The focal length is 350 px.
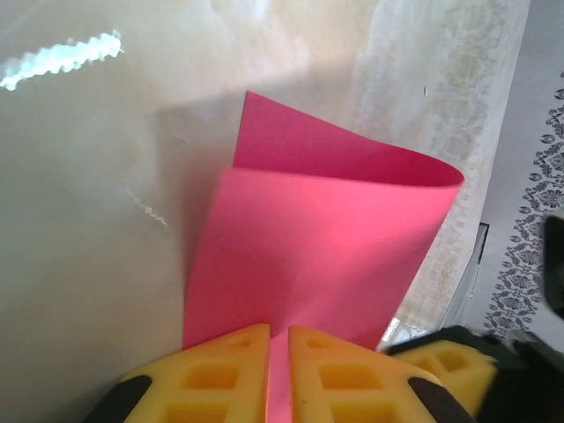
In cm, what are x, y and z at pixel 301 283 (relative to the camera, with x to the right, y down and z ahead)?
(0.7, 1.8, 9.1)

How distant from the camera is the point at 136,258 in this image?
6.1cm

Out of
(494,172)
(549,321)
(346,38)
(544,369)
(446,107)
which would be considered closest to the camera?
(346,38)

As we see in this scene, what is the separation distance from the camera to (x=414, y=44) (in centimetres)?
13.3

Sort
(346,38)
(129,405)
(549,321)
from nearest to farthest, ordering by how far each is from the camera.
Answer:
1. (129,405)
2. (346,38)
3. (549,321)

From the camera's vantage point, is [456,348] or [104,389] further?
[456,348]

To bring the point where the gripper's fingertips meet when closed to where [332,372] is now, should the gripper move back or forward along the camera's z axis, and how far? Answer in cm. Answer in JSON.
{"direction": "back", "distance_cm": 2.4}

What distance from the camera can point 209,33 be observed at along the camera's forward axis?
6.1cm

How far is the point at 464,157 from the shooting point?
268mm

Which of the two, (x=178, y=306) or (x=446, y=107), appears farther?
(x=446, y=107)

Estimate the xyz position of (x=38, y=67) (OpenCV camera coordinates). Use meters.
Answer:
(-0.030, -0.018, 0.043)

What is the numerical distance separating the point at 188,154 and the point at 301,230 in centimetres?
3.3

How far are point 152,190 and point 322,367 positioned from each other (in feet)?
0.153

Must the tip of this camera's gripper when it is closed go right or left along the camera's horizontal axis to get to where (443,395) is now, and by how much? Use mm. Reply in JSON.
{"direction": "right", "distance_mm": 28}

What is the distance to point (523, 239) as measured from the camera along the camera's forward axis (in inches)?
22.08

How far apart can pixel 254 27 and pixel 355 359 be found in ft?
0.229

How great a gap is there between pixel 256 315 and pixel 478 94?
24.7 centimetres

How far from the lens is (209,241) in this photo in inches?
2.87

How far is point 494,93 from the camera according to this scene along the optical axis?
0.299 meters

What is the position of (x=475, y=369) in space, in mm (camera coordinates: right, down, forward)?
(67, 52, 115)

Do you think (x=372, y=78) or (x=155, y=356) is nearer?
(x=155, y=356)

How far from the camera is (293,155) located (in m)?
0.088

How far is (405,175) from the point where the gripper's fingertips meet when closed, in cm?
7.0

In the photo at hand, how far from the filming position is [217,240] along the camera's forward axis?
7.4 cm

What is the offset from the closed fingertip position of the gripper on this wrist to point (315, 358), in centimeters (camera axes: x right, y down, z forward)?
(0.7, -0.5, -2.3)

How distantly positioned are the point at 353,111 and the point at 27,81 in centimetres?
8.8
